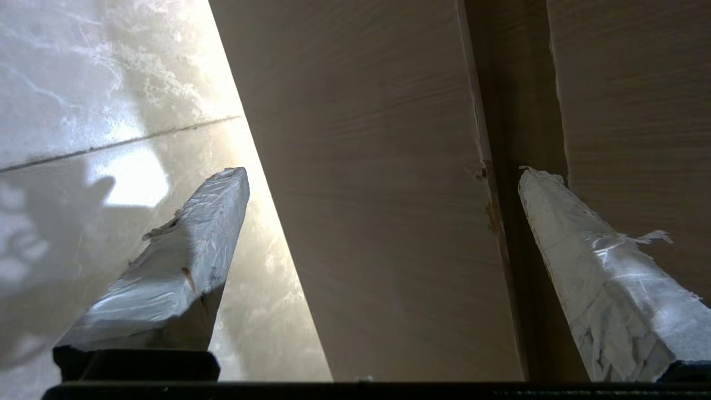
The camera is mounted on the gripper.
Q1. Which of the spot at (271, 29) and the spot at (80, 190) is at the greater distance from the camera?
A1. The spot at (80, 190)

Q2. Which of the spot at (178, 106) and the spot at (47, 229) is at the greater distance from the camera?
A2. The spot at (178, 106)

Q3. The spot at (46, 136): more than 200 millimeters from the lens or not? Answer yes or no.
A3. Yes

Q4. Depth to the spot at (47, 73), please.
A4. 452 millimeters

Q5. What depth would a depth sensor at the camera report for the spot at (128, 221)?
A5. 498 millimeters

